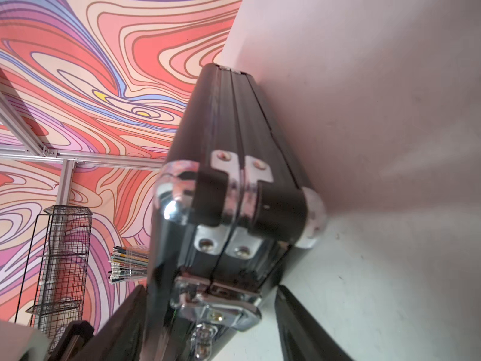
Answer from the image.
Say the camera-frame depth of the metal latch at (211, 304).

It's 8.6 cm away.

